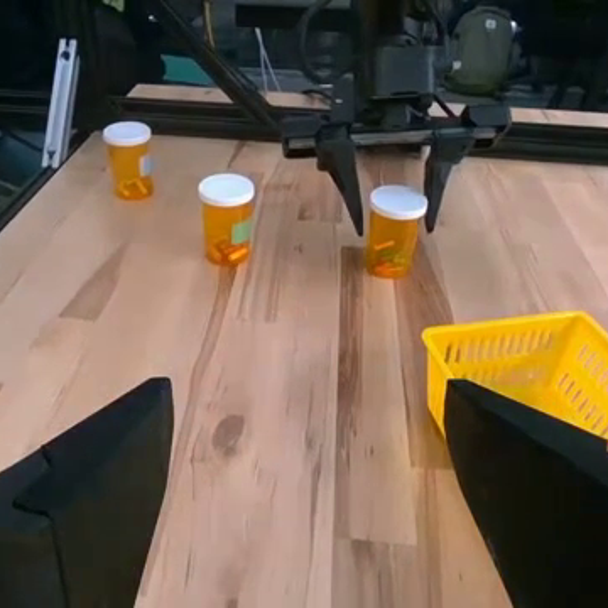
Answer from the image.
Prompt: If I wanted my jaws lined up with the orange pill bottle @ x=399, y=203, how far would I slide sideways (inches)?
Response: 3.7 inches to the right.

Prompt: If I wanted my jaws lined up with the yellow basket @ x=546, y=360, how far would I slide sideways (inches)?
Response: 6.7 inches to the right.

Prompt: If I wanted my jaws lined up with the white cap @ x=227, y=188, how far would I slide sideways (inches)?
Response: 1.6 inches to the left.

Prompt: how much further does the gripper need to advance to be level with the orange pill bottle @ x=399, y=203
(in inches)
Response: About 13.3 inches.

